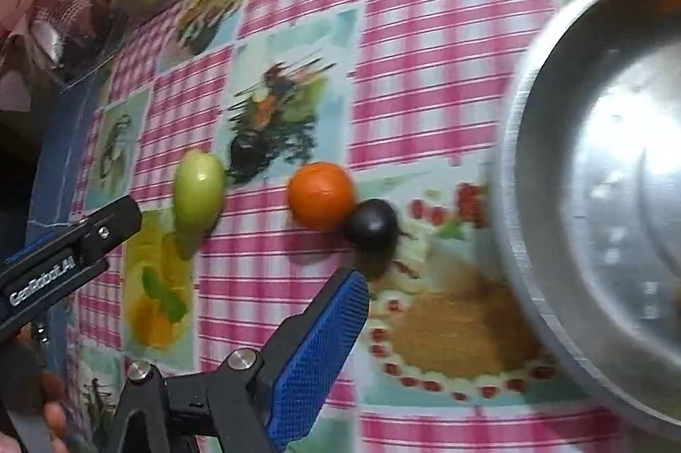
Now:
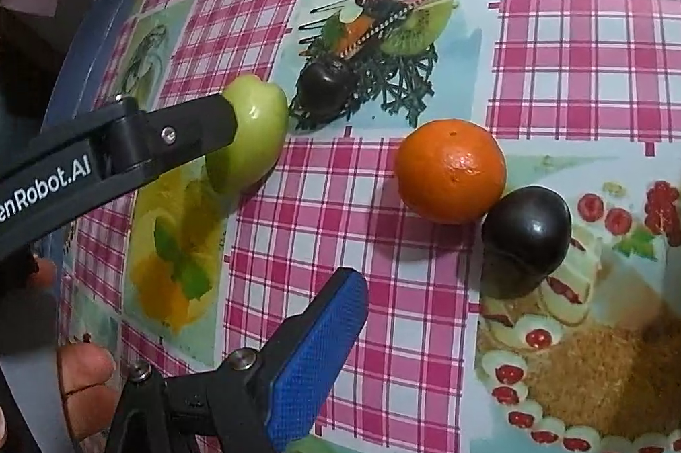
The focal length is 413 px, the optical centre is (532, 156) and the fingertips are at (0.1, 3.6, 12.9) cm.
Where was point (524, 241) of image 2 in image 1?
[365, 236]
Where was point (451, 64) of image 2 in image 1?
[325, 123]
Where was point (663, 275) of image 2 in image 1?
[474, 251]
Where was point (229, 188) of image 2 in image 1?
[193, 234]
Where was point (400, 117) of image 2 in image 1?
[296, 166]
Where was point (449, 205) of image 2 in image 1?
[315, 219]
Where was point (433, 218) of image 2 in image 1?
[310, 227]
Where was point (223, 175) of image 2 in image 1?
[187, 225]
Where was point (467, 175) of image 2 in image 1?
[322, 196]
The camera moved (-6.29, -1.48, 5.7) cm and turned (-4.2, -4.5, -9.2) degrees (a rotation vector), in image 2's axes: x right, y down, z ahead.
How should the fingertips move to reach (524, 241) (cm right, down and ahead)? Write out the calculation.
Same point in image 1: (365, 236)
Lens distortion: too large to triangulate
Depth by eye ≈ 12.2 cm
Right of the camera = (x - centre x) · depth / focal length = (524 - 532) · 12.2 / 413 = -0.2 cm
Down from the camera = (y - centre y) · depth / focal length = (241 - 156) · 12.2 / 413 = 2.5 cm
From the fingertips = (right, down, depth) - fingertips = (-0.2, 2.5, 12.2) - (0.1, 3.6, 12.9) = (-0.3, -1.1, -0.7) cm
Is that point where the fingertips would close? maybe
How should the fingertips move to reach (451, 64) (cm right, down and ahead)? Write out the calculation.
Same point in image 1: (325, 123)
Lens distortion: too large to triangulate
Depth by eye ≈ 16.8 cm
Right of the camera = (x - centre x) · depth / focal length = (451 - 532) · 16.8 / 413 = -3.3 cm
Down from the camera = (y - centre y) · depth / focal length = (64 - 156) · 16.8 / 413 = -3.7 cm
From the fingertips = (right, down, depth) - fingertips = (-3.3, -3.7, 16.8) - (0.1, 3.6, 12.9) = (-3.4, -7.3, 3.9) cm
Is that point where the fingertips would close? no
